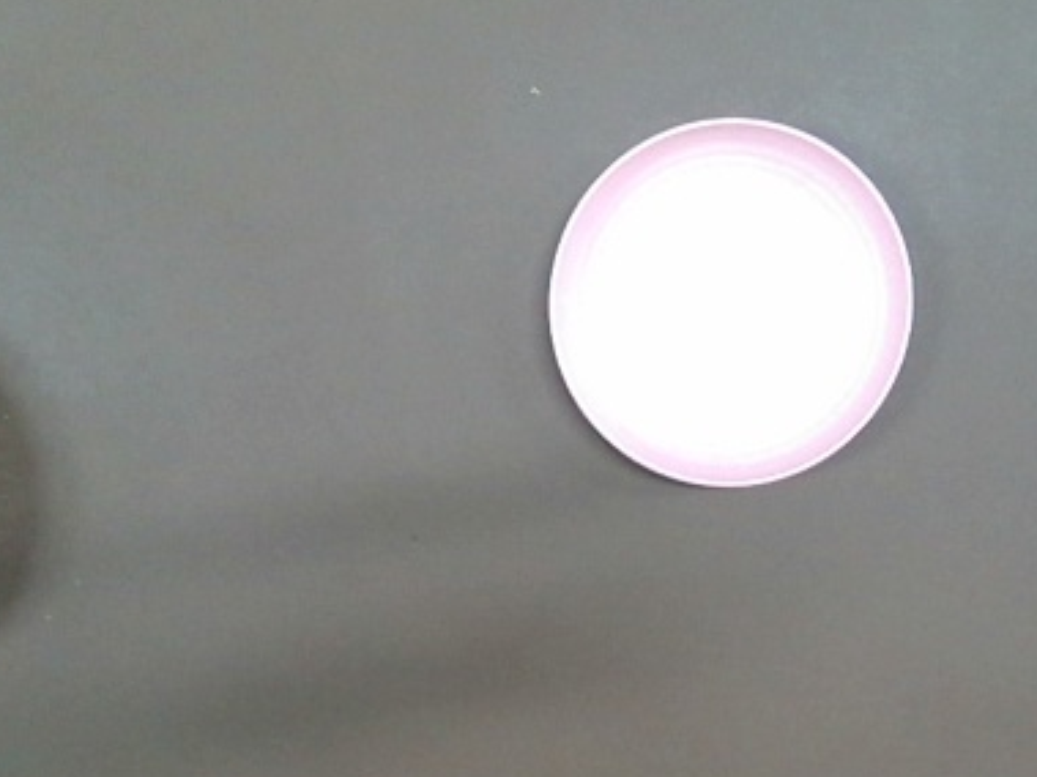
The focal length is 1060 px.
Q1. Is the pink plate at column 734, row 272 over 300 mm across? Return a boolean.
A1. False

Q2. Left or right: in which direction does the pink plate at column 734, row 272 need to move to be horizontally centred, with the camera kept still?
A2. left

